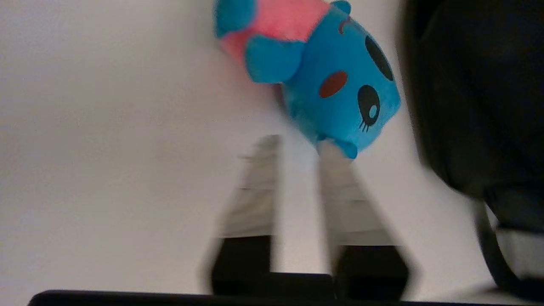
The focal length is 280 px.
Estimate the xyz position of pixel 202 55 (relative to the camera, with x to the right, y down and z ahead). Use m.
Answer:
(-0.061, -0.091, 0.251)

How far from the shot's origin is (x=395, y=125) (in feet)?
1.132

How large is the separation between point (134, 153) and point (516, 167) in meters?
0.378

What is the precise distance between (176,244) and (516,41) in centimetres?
40.9

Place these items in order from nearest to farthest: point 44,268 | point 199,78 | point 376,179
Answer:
point 44,268 < point 199,78 < point 376,179

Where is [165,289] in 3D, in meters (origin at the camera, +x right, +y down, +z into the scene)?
(-0.072, 0.092, 0.190)

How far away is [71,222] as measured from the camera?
176 mm

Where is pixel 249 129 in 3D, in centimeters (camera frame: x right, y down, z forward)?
(-1.9, -2.4, 25.1)

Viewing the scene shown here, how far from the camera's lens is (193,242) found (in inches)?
8.07

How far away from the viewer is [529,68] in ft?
0.979

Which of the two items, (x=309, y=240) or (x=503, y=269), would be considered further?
(x=503, y=269)

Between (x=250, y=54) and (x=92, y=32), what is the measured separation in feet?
0.418

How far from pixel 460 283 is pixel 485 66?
257mm

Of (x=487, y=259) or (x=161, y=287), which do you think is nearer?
(x=161, y=287)

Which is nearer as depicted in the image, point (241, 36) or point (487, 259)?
point (241, 36)

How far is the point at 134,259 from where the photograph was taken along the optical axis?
18.6 centimetres

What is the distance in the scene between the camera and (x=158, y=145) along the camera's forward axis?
0.212 metres

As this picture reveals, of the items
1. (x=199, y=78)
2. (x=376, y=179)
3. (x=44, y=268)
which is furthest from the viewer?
(x=376, y=179)

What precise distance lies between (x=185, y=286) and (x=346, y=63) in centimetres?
19.8

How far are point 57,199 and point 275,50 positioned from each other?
17.5 cm

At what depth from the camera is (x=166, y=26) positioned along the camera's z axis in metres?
0.242

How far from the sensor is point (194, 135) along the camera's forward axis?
227 mm

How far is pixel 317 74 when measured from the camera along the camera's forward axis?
208 mm
